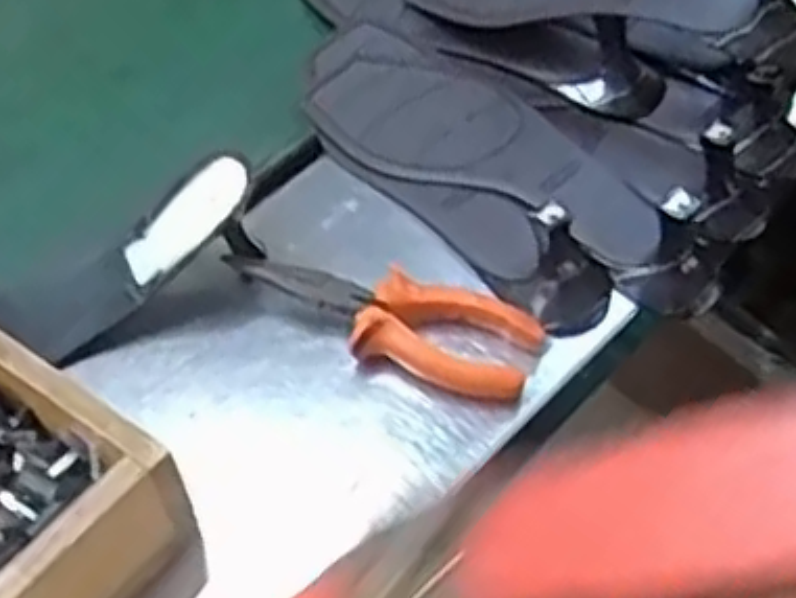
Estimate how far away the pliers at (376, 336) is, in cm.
56.4
